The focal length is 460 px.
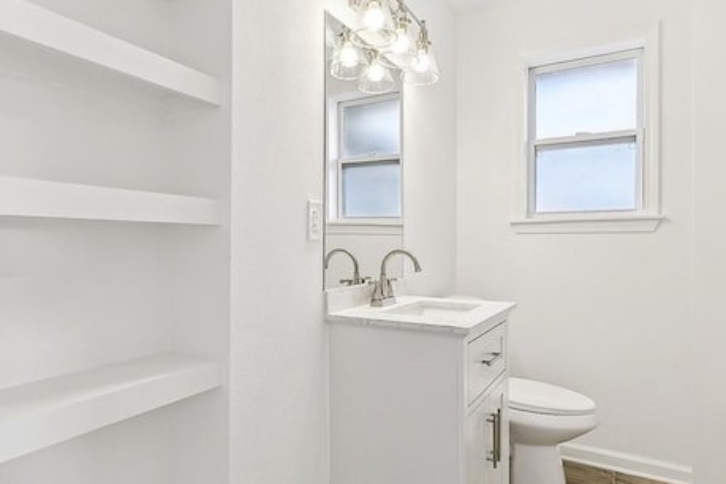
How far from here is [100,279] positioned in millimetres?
1072

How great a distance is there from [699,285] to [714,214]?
13.5 inches

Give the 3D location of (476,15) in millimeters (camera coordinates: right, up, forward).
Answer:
(677, 1351, 2815)

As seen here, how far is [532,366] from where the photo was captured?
2.63m

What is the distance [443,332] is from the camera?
1.40 metres

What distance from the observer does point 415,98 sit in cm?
228

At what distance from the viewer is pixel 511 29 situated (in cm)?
272

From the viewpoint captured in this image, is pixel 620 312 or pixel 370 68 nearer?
pixel 370 68

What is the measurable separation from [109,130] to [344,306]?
3.07ft

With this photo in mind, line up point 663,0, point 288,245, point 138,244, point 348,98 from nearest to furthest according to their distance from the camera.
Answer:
point 138,244 → point 288,245 → point 348,98 → point 663,0

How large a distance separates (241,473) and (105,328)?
508 mm

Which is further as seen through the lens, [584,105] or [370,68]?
[584,105]

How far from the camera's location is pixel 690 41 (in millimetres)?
2300

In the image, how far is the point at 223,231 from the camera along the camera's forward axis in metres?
1.18

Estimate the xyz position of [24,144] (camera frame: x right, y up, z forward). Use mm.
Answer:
(-687, 197, 934)

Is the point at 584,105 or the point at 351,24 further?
the point at 584,105

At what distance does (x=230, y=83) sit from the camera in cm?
119

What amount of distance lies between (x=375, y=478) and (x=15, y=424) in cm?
106

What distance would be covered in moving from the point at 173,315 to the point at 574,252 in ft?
6.90

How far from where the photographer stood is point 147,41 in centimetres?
120

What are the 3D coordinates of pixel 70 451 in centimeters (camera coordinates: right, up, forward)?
(-64, -46, 100)

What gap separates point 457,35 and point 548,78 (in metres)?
0.60

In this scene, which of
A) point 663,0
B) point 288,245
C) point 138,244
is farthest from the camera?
point 663,0
